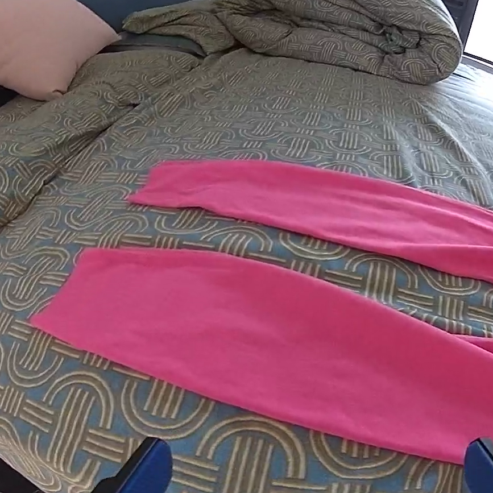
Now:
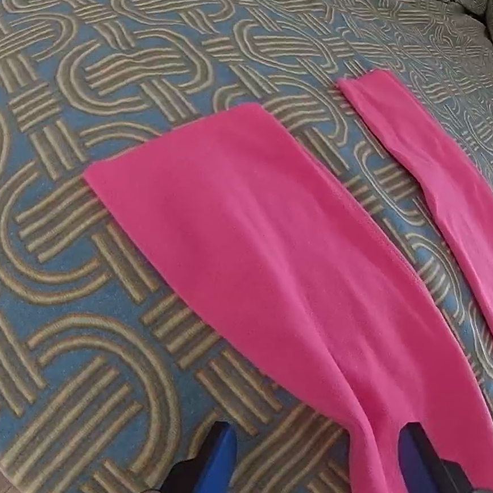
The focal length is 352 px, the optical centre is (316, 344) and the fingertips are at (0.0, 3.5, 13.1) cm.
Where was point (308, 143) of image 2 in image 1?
[126, 244]
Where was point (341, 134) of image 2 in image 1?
[143, 224]
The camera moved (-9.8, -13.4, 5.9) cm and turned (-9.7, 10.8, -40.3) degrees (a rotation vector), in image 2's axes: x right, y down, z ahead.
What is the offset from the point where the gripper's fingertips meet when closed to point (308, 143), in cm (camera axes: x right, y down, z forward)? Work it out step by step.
Same point in image 1: (126, 244)
Lens distortion: too large to triangulate
Estimated depth ≈ 16.9 cm
Right of the camera ≈ -0.4 cm
Down from the camera ≈ -11.0 cm
Offset = (right, down, depth) - fingertips = (-0.4, -11.0, 16.9) - (0.0, 3.5, 13.1) = (-0.4, -14.5, 3.8) cm
Between the fingers? no
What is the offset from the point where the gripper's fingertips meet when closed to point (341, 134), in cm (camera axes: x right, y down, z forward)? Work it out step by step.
Same point in image 1: (143, 224)
Lens distortion: too large to triangulate
Estimated depth ≈ 18.5 cm
Right of the camera ≈ 1.5 cm
Down from the camera ≈ -12.7 cm
Offset = (right, down, depth) - fingertips = (1.5, -12.7, 18.5) - (0.0, 3.5, 13.1) = (1.5, -16.2, 5.4) cm
Between the fingers? no
